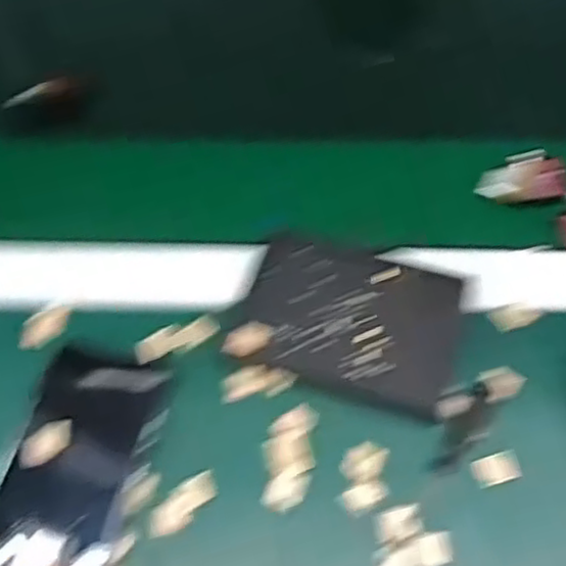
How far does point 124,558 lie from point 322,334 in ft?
0.539

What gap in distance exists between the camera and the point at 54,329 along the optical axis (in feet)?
1.544

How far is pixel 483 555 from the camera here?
396mm

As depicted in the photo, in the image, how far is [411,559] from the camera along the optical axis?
0.389 meters

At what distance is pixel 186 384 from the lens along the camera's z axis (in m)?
0.445

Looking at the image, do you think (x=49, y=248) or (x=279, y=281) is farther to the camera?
(x=49, y=248)

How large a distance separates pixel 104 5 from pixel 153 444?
1.796ft

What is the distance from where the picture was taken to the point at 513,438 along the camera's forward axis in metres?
0.416

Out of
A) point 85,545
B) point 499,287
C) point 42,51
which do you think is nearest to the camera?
point 85,545

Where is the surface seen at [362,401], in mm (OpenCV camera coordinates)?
(47, 69, 429)

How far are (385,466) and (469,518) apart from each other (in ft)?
0.171

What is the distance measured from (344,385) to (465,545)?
0.351 ft

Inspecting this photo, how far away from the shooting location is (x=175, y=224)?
2.677 feet

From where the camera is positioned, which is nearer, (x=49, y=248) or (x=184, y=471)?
(x=184, y=471)

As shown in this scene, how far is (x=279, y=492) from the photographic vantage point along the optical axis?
412 mm

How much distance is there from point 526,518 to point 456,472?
4.6cm

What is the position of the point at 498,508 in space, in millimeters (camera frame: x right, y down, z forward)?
(120, 124, 405)

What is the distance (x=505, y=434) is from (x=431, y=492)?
56 mm

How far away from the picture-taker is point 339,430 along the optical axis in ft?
1.391

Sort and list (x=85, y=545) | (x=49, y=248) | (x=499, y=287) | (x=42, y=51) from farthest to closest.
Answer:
(x=42, y=51) > (x=49, y=248) > (x=499, y=287) > (x=85, y=545)

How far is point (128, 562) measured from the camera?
0.398m

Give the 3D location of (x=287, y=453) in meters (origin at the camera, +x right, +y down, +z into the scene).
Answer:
(0.003, 0.097, 0.419)
